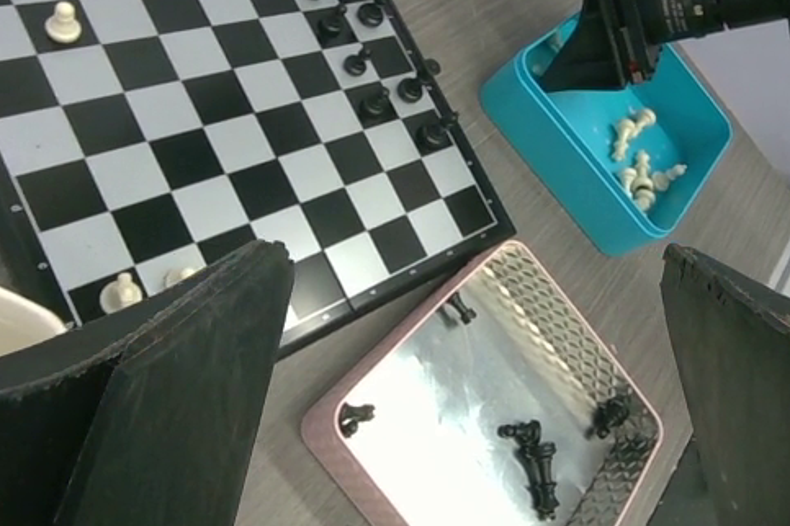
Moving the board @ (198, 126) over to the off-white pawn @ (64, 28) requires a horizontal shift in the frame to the left.
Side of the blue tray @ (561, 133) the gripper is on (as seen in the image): left
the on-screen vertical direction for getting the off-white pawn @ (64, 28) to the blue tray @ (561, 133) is down
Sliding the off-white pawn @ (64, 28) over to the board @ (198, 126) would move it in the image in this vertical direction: down.
